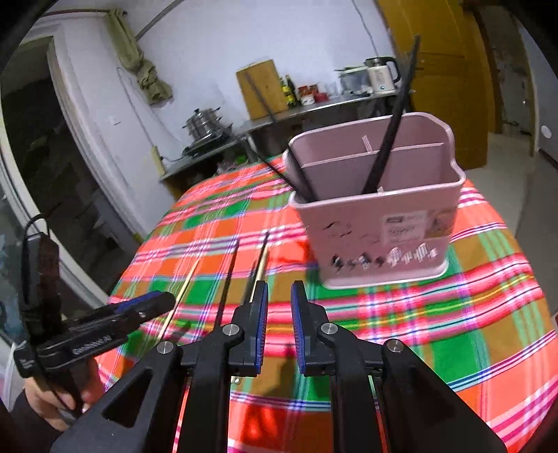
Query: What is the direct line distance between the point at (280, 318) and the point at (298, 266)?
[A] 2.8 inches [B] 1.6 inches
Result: [A] 2.8 inches
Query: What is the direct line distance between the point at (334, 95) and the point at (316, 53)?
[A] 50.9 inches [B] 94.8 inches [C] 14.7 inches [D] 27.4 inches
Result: [C] 14.7 inches
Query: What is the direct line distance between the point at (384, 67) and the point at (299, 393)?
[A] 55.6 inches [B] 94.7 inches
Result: [A] 55.6 inches
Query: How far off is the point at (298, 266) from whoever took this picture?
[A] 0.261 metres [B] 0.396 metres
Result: [A] 0.261 metres
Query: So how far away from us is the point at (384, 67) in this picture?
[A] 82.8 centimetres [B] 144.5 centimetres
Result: [A] 82.8 centimetres
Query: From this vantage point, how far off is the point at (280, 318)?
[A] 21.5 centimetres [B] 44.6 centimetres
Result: [A] 21.5 centimetres
